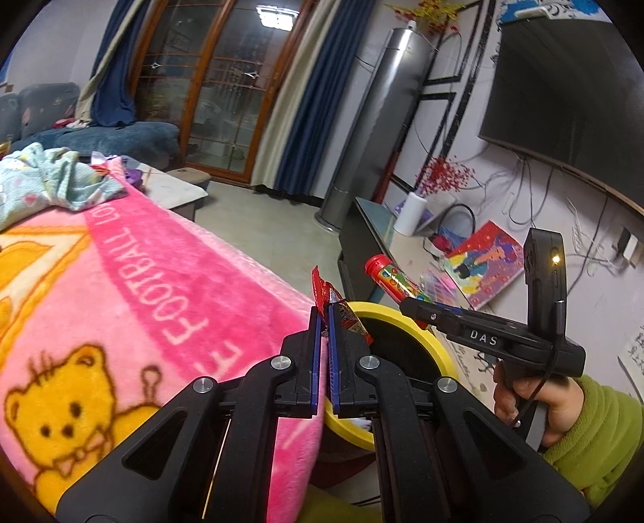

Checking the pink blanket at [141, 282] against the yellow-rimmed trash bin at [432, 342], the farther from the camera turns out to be the yellow-rimmed trash bin.
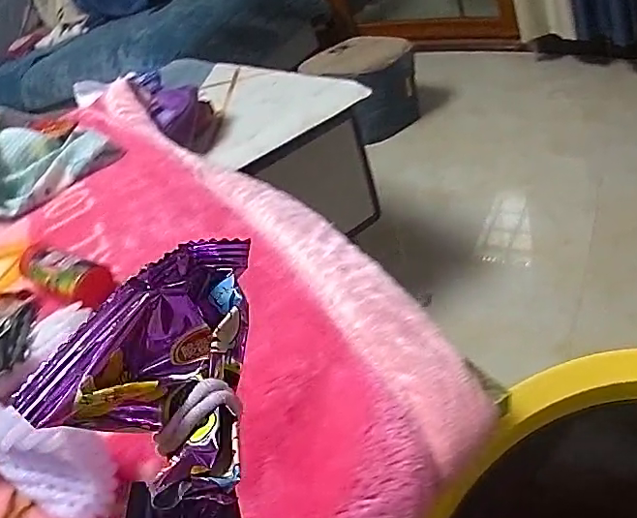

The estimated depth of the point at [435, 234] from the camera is 129.7 centimeters.
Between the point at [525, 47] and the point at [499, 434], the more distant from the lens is the point at [525, 47].
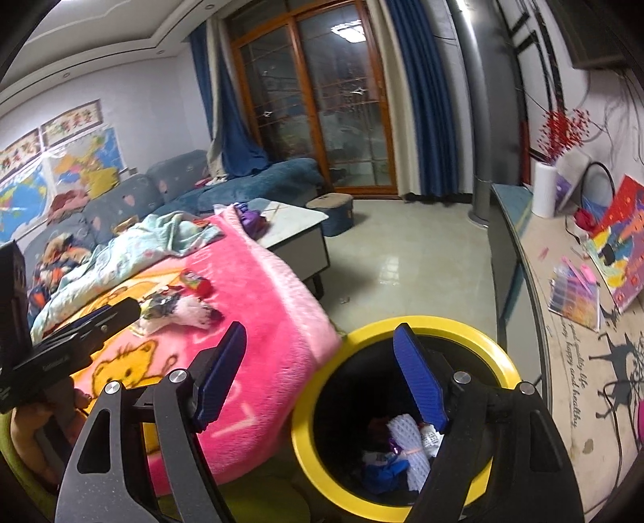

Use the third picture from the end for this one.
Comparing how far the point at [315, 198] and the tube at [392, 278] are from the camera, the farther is the point at [315, 198].
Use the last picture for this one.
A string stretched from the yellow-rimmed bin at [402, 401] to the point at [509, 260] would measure 57.5 centimeters.
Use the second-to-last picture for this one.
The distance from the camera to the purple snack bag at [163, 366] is 11.8 centimeters.
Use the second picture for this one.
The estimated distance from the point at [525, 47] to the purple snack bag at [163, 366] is 223.3 centimeters.
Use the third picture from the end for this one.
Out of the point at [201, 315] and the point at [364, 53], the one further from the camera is the point at [364, 53].
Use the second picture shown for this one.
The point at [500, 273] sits 114.7 centimeters from the camera.
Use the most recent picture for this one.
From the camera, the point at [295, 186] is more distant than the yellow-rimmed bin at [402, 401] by 172.6 centimeters.
